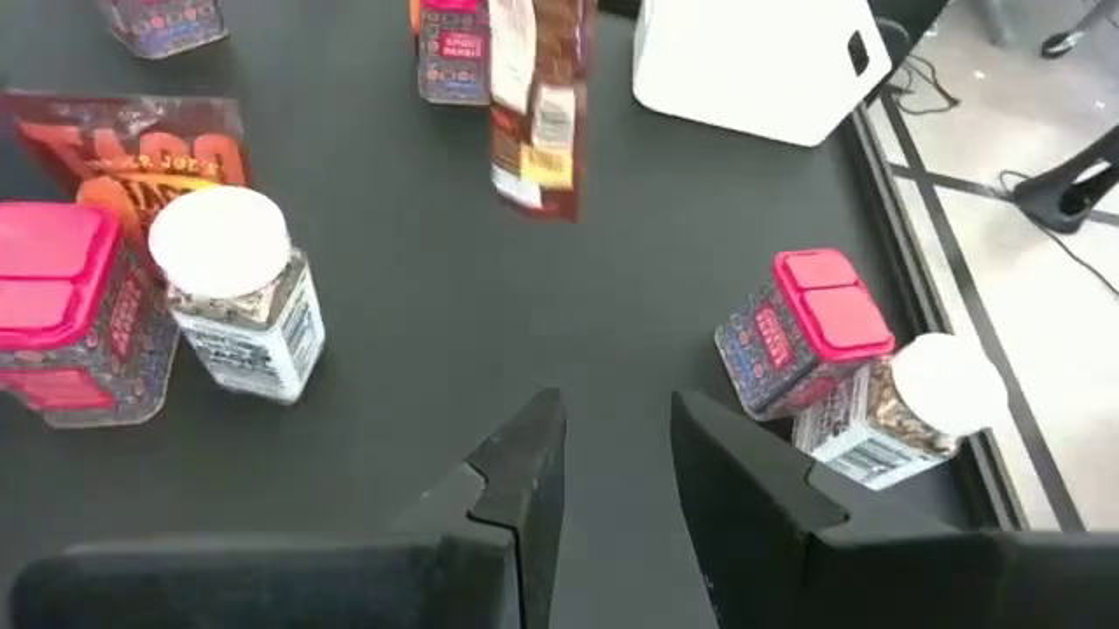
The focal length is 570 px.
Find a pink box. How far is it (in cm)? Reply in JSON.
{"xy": [806, 332], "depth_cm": 27.9}
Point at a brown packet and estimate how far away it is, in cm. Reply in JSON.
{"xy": [130, 149], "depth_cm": 22.3}
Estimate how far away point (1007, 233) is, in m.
2.00
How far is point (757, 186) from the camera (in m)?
0.46
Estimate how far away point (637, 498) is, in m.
0.29
